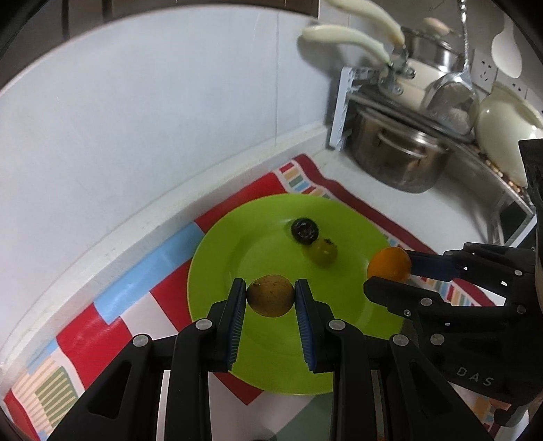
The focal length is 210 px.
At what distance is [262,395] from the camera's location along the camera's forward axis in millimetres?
137

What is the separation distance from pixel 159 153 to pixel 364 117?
29.3 centimetres

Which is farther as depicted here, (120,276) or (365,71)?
(365,71)

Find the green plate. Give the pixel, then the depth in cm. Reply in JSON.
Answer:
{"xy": [217, 273], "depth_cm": 20.1}

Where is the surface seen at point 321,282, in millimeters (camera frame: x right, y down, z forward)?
(51, 63, 207)

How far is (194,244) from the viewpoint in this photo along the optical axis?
226 millimetres

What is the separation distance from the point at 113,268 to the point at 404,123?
42.0 centimetres

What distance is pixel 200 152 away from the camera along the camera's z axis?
21.7 cm

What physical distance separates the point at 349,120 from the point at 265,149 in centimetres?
17.7

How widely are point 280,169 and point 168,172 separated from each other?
157mm

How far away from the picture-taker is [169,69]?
0.135 meters

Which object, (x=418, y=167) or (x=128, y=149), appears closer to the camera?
(x=128, y=149)

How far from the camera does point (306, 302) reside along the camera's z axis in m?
0.092

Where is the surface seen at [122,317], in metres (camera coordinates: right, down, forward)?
(-0.160, 0.102, 0.171)

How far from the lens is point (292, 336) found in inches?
6.70

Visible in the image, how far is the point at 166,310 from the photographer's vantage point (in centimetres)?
18.5

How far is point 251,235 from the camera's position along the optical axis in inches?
9.37

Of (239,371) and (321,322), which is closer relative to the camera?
(321,322)
